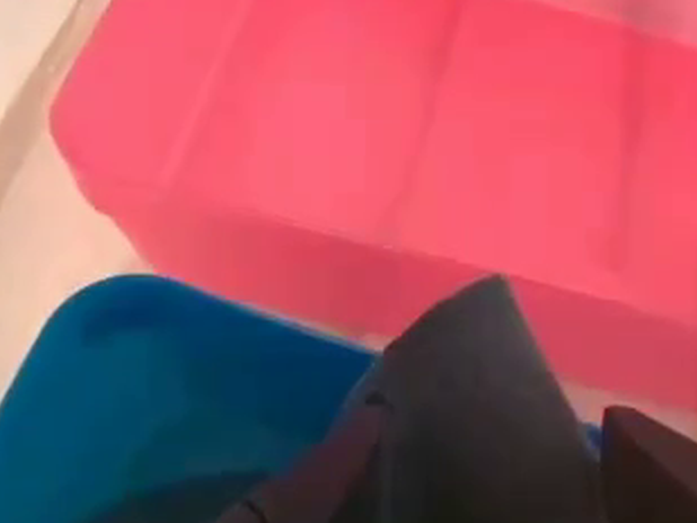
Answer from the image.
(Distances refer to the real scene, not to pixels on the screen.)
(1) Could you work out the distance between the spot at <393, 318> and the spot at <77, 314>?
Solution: 0.093 m
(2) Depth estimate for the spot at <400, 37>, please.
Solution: 0.297 m
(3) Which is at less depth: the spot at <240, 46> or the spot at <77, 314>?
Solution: The spot at <77, 314>
